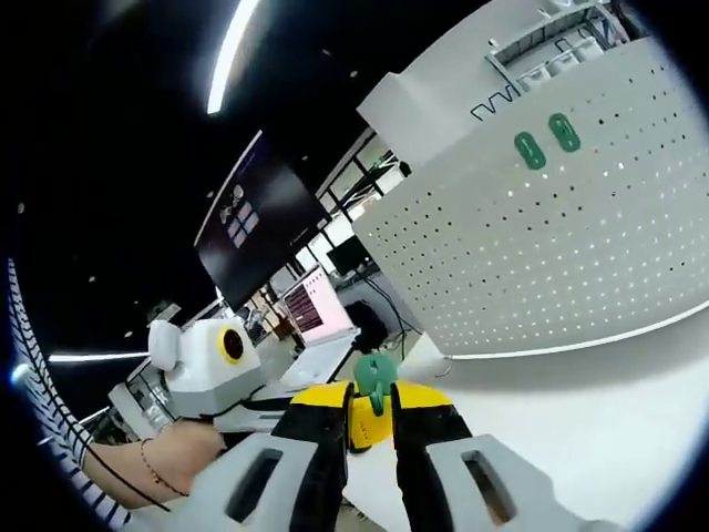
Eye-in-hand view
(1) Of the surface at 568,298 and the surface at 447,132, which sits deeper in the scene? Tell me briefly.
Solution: The surface at 447,132 is further away.
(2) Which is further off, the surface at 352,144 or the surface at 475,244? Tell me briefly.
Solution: The surface at 352,144 sits farther back.
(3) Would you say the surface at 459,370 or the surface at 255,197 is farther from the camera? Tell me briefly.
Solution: The surface at 255,197 is further.
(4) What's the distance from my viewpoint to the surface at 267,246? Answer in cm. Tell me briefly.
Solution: Approximately 65.1 cm.
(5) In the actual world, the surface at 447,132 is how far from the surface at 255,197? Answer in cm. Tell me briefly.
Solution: 239.5 cm or so.
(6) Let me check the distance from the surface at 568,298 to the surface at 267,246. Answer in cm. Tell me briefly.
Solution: Somewhere around 72.3 cm.
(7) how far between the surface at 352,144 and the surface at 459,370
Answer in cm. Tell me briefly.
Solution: roughly 406.3 cm
